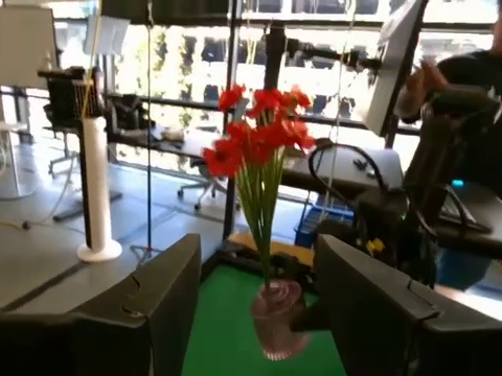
- What is the Euclidean distance from the gripper fingertips to the pink vase near column 276, row 307? Reply in plain English.
- 28.5 centimeters.
